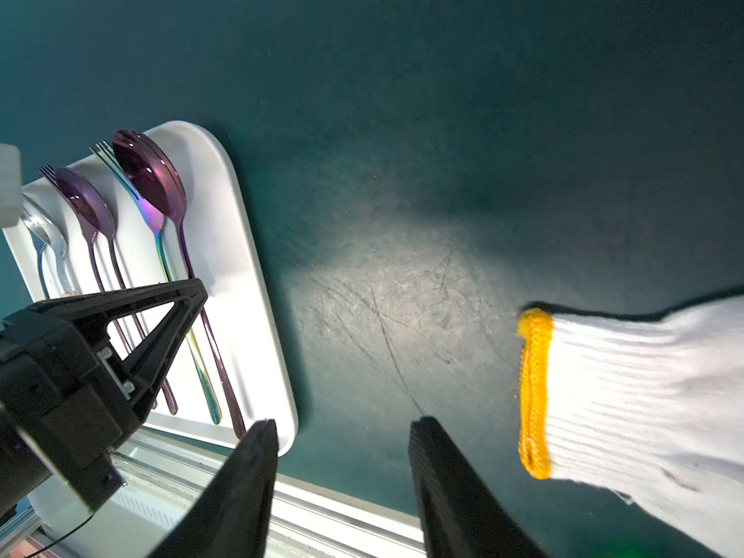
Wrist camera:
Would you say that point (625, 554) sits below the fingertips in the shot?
yes
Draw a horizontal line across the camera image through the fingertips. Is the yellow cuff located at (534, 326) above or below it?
above
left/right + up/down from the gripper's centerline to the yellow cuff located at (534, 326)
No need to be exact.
0.08 metres to the right; 0.01 metres up
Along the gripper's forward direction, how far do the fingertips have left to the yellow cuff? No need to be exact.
about 0.05 metres
